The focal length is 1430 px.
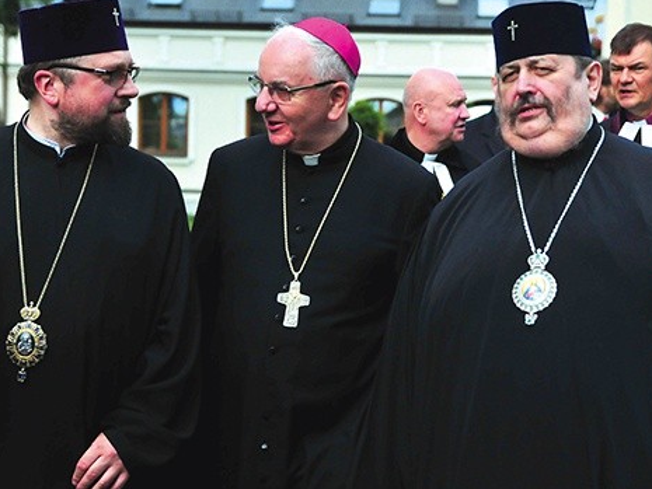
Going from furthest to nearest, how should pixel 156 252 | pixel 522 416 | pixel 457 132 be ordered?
pixel 457 132 > pixel 156 252 > pixel 522 416

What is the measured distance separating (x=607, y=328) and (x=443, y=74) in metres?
3.73

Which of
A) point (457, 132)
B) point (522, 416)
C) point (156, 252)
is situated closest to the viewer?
point (522, 416)

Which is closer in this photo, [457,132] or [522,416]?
[522,416]

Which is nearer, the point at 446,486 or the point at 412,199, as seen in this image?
the point at 446,486

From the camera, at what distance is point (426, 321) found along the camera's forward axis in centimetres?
423

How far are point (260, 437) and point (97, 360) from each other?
26.7 inches

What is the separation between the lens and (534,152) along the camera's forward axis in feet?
13.8

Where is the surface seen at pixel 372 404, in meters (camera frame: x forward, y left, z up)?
(4.52, -0.15, -0.51)

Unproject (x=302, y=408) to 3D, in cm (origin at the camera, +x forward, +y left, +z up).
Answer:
(489, 8, -56)

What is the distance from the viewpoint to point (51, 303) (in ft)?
14.9

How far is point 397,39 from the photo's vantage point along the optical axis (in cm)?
4257

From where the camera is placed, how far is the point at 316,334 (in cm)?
489

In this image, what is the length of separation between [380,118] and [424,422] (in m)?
30.3

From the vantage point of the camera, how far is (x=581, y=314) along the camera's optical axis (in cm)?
395

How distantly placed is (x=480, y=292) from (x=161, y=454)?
1.16m

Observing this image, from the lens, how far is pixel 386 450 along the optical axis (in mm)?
4406

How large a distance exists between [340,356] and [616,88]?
2.67m

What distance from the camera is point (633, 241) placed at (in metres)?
3.99

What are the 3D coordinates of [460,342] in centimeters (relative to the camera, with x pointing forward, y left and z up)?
(413, -39, -28)

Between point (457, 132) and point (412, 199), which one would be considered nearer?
point (412, 199)

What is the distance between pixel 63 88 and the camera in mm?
4634

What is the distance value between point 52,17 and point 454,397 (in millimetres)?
1825
